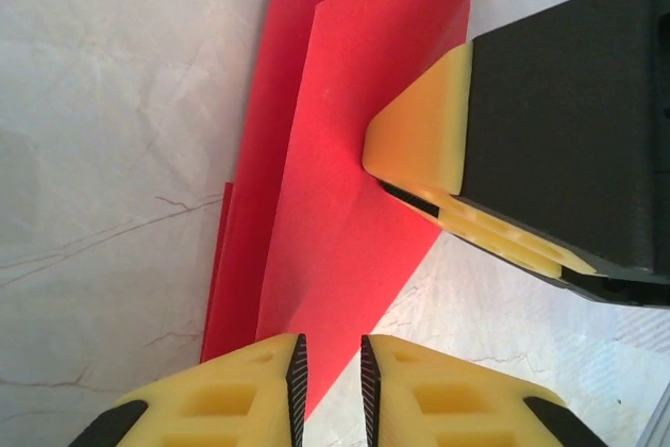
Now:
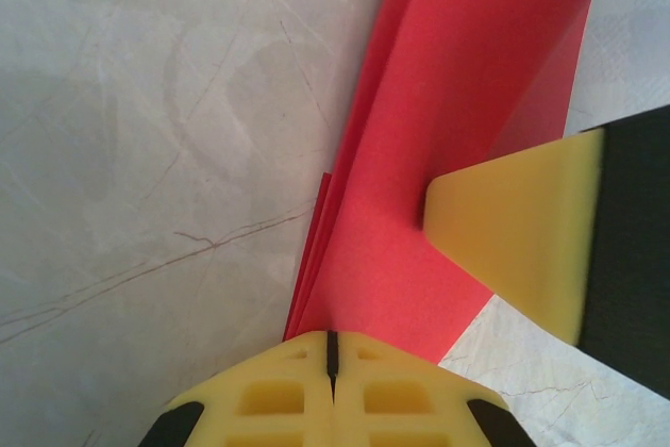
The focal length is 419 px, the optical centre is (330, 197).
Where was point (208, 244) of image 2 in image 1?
[184, 208]
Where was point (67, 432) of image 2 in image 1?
[67, 363]
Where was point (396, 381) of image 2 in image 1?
moved
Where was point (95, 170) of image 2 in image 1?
[91, 142]
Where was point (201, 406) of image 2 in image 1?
on the gripper
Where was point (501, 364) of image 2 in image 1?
[442, 332]
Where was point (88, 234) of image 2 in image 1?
[85, 194]
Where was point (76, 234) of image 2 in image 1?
[75, 193]
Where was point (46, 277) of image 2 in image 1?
[51, 227]
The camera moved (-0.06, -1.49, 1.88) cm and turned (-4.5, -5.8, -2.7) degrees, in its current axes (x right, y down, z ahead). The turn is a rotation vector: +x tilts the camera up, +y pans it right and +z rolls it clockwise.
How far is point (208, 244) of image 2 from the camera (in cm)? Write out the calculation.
In image 1: (184, 208)
Lens distortion: small
With the camera's turn undone = (184, 208) rotated by (4.5, 5.8, 2.7) degrees = (230, 169)
Disparity in y = 169 − 244 = -75 px
Pixels from centre = 169 − 197 = -28 px
Depth = (focal length × move down − pixels from centre × move ahead) / disparity = (419 × (-1.49) − (-28) × 1.88) / (-75) = (-624.31 − (-52.64)) / (-75) = -571.67 / (-75) = 7.6 cm
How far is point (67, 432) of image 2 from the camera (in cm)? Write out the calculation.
In image 1: (67, 363)
Lens distortion: small
With the camera's turn undone = (67, 363) rotated by (4.5, 5.8, 2.7) degrees = (122, 308)
Disparity in y = 308 − 432 = -124 px
Pixels from centre = 308 − 197 = 111 px
Depth = (focal length × move down − pixels from centre × move ahead) / disparity = (419 × (-1.49) − 111 × 1.88) / (-124) = (-624.31 − 208.68) / (-124) = -832.99 / (-124) = 6.7 cm
